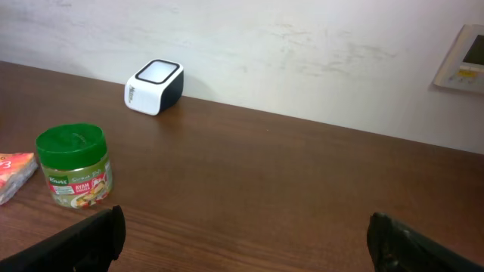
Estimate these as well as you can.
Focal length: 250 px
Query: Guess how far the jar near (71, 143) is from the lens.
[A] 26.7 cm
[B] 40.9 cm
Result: [A] 26.7 cm
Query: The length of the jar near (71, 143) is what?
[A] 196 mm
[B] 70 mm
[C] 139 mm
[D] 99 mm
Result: [D] 99 mm
